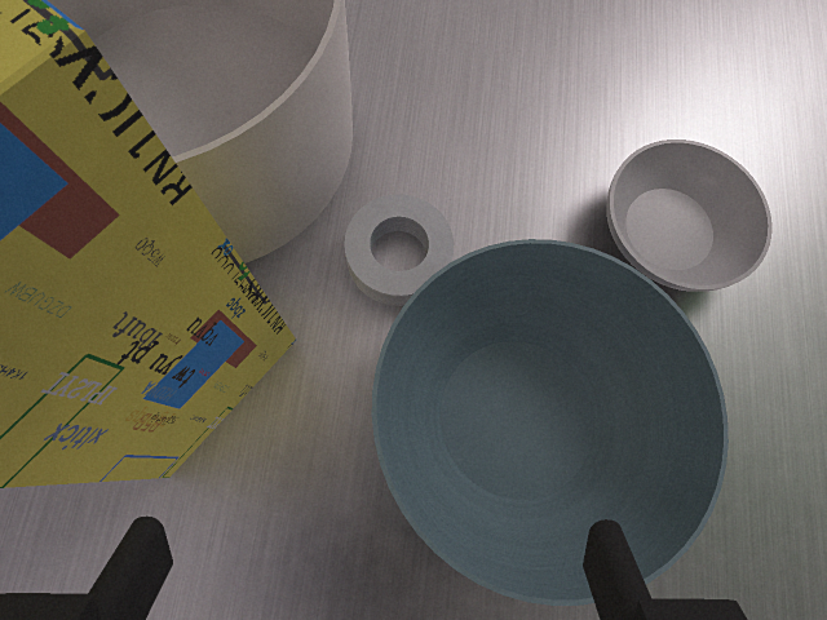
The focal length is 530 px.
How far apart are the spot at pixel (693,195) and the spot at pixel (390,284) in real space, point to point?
19.3 cm
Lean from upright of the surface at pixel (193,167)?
0 deg
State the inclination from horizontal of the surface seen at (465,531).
55 deg
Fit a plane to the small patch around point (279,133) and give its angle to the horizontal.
90 deg
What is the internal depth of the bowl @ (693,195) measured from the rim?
2.2 cm
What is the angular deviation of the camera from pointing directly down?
17 deg
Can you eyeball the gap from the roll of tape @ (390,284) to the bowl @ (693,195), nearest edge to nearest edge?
8.6 cm
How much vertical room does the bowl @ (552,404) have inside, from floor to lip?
5.9 cm
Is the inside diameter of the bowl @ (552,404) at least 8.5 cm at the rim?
Yes
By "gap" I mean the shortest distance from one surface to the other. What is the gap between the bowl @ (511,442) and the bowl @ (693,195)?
3.1 cm
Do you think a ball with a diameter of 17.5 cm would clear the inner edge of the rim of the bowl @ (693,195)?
No
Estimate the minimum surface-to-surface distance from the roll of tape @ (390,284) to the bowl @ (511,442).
1.7 cm
